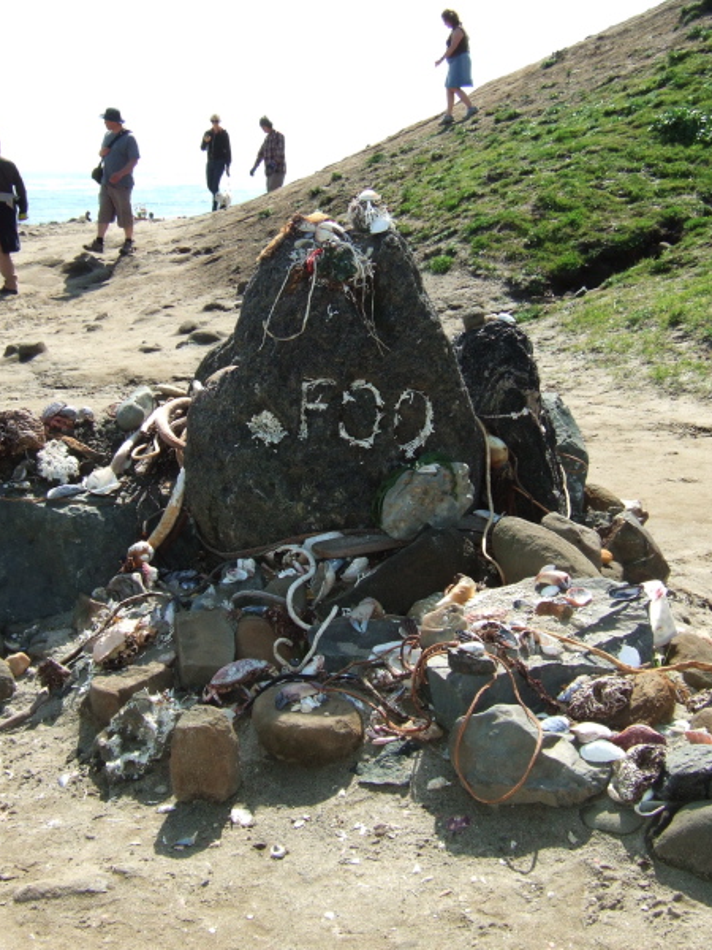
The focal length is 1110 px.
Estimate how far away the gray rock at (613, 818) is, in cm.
325.6
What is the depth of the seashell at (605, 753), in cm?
343.6
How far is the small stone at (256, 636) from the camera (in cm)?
433.6
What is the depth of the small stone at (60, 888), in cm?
326.2
